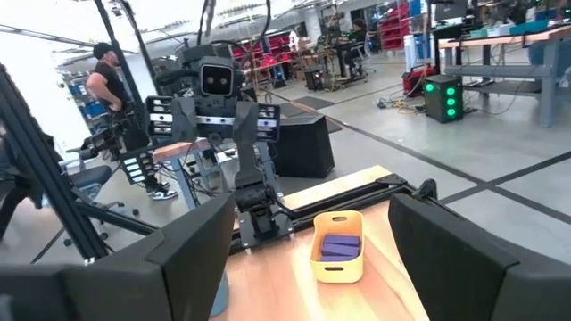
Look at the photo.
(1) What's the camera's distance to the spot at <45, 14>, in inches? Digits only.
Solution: 151.2
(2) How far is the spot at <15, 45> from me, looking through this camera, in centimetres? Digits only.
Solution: 367.3
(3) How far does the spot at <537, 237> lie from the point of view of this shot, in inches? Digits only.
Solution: 59.7
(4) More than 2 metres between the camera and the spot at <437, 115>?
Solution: Yep.
